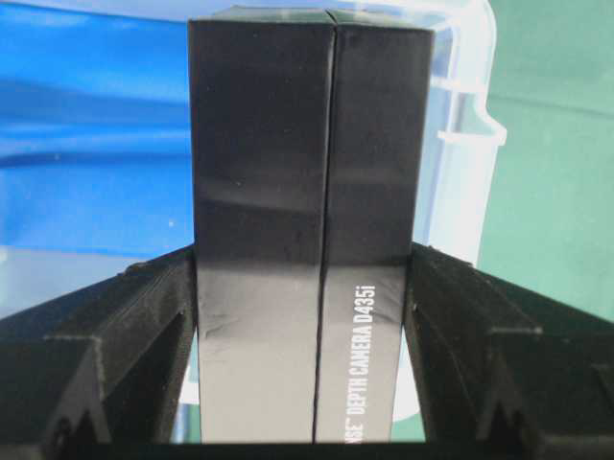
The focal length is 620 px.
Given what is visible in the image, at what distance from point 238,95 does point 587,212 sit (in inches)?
14.39

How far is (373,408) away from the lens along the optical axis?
159 mm

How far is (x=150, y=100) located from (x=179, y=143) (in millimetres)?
32

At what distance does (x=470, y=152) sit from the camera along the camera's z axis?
0.256 meters

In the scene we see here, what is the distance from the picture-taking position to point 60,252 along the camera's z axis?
0.433m

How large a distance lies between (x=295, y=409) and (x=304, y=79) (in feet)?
0.269

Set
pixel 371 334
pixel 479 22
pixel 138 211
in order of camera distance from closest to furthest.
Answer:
pixel 371 334 → pixel 479 22 → pixel 138 211

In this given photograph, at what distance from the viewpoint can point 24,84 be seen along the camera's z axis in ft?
1.293

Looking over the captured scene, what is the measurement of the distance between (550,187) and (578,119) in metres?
0.048

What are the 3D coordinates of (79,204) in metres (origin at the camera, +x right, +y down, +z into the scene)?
(-0.147, -0.022, 0.409)

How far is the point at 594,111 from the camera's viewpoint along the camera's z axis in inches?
16.22

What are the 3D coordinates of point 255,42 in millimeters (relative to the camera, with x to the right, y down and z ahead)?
(-10, -39, 125)

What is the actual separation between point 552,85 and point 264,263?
0.332 metres

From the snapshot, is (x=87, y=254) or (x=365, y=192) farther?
(x=87, y=254)

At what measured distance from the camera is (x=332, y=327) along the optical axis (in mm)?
152

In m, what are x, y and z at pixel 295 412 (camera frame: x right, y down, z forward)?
(-0.002, 0.044, 0.158)

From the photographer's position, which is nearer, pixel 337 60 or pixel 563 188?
pixel 337 60

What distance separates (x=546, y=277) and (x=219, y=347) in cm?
34.6

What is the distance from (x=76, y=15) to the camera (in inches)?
14.77

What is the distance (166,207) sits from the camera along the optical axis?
0.407 metres

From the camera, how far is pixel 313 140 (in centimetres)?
13.3

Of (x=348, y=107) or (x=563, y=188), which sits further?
(x=563, y=188)

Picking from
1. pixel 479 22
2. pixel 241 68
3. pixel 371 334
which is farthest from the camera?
pixel 479 22
